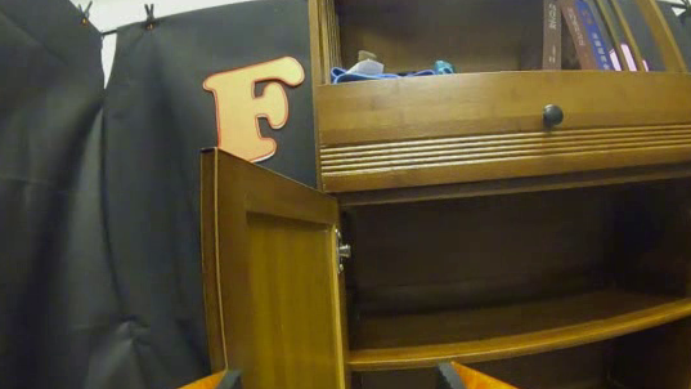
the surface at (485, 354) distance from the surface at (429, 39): 83.0 centimeters.
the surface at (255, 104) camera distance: 104.8 centimeters.
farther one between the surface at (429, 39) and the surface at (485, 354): The surface at (429, 39).
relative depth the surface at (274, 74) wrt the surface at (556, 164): 62.2 centimeters.
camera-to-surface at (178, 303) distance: 102.0 centimeters.
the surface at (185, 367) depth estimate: 98.6 centimeters.
